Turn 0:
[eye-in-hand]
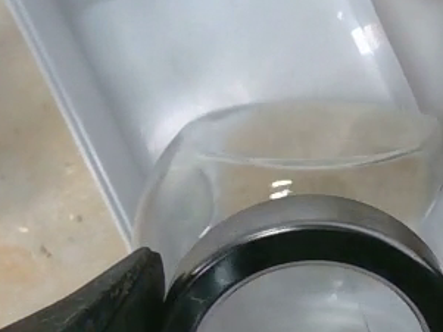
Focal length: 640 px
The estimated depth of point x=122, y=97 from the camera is 0.249 m.
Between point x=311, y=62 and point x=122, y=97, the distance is 0.072 m.
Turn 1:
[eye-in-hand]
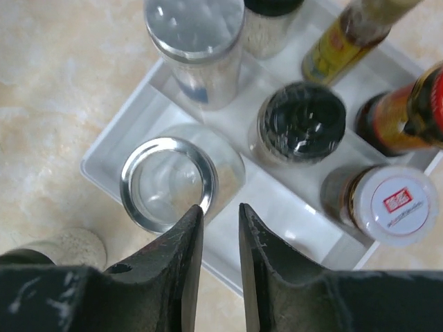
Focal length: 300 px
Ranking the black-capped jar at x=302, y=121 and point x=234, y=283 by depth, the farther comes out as point x=234, y=283.
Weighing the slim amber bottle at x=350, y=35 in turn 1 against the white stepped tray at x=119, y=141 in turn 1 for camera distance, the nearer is the slim amber bottle.
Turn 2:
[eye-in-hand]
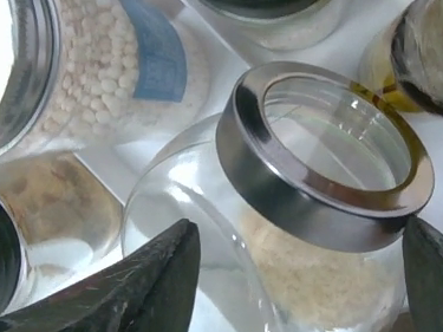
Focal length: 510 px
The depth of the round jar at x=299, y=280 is 0.145 m.
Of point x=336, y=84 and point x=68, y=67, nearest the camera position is point x=68, y=67.
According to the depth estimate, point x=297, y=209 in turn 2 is 0.128 m from the camera.
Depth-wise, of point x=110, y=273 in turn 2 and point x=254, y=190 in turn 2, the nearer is point x=110, y=273 in turn 2.
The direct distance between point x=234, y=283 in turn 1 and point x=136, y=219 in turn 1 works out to 0.127 m.
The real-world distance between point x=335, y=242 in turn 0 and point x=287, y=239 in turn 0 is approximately 0.010 m.
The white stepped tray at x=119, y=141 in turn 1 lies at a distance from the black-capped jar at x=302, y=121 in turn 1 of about 0.203 m.
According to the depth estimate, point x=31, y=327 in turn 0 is 0.105 m from the camera.
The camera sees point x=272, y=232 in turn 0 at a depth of 0.127 m.
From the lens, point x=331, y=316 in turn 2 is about 0.145 m away.
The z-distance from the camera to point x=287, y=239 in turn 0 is 0.126 m.
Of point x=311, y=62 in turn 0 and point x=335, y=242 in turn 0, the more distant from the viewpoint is point x=311, y=62 in turn 0.
